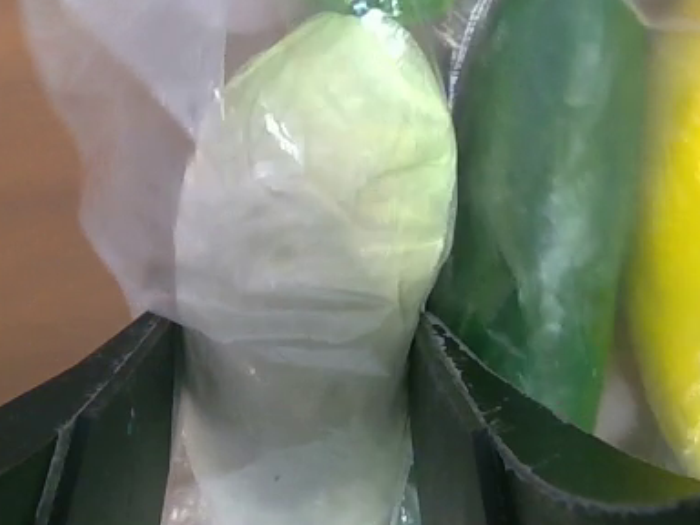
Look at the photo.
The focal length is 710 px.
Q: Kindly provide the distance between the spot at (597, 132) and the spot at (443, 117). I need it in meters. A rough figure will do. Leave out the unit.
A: 0.03
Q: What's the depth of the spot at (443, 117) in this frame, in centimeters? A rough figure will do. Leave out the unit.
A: 13
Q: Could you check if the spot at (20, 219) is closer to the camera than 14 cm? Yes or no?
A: No.
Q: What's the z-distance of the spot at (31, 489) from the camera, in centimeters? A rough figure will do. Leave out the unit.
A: 7
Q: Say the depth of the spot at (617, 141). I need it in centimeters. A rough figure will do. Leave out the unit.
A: 14
